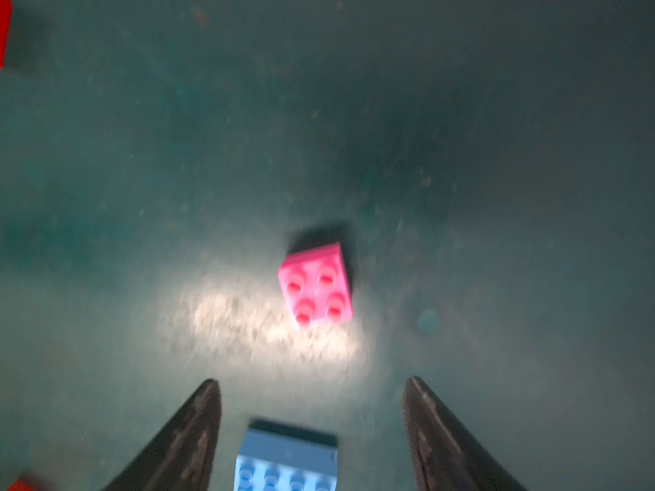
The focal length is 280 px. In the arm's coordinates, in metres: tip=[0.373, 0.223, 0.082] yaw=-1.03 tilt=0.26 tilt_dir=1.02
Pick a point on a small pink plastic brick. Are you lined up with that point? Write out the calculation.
Small pink plastic brick: at (316, 284)
Spot straight below the gripper: (314, 326)
Offset right in the picture ≈ 0.001 m
Offset up in the picture ≈ 0.021 m
Picture right, in the arm's axes = (cos(yaw), sin(yaw)) = (cos(-1.03), sin(-1.03)) = (0.515, -0.857)
Picture up, in the arm's axes = (-sin(yaw), cos(yaw)) = (0.857, 0.515)
Move = offset right * picture right + offset up * picture up = 0.001 * (0.515, -0.857) + 0.021 * (0.857, 0.515) = (0.019, 0.010) m
New position = tip + move = (0.373, 0.223) + (0.019, 0.010) = (0.392, 0.233) m
Length of the move = sqrt(0.019^2 + 0.010^2) = 0.021 m
Lined up (within 0.02 m)? 0.021 >= 0.02, so no
